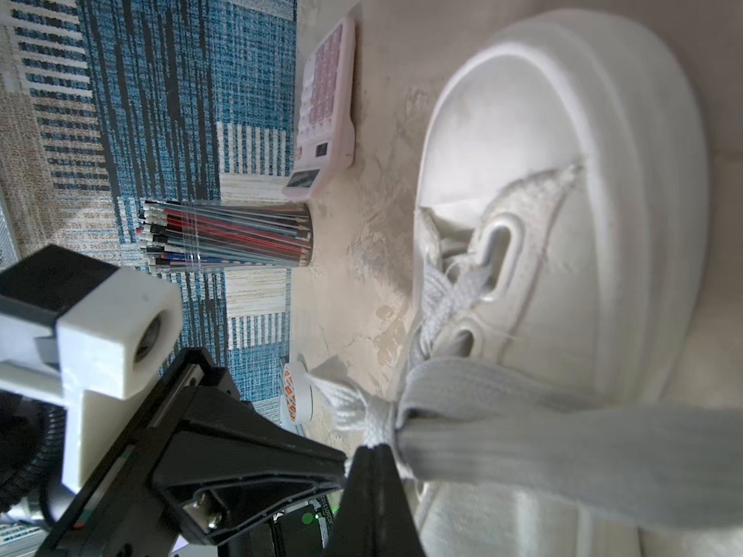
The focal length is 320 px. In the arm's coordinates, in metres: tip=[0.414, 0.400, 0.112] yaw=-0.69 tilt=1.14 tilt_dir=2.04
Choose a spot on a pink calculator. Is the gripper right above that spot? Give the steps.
Pink calculator: pixel (325, 140)
Going straight down, the gripper lands at: (561, 400)
Error right in the image: about -0.205 m
Error up in the image: about 0.151 m
Image right, in the arm's axes = (cos(yaw), sin(yaw)) = (cos(-0.69), sin(-0.69)) = (0.771, -0.637)
Image up, in the arm's axes = (-sin(yaw), cos(yaw)) = (0.637, 0.771)
Move = error right * image right + error up * image up = -0.205 * (0.771, -0.637) + 0.151 * (0.637, 0.771) = (-0.062, 0.247) m
Goal = tip + move = (0.414, 0.400) + (-0.062, 0.247) = (0.352, 0.647) m
Distance to move = sqrt((-0.062)^2 + 0.247^2) = 0.255 m
Lined up (within 0.02 m)? 0.255 >= 0.02, so no
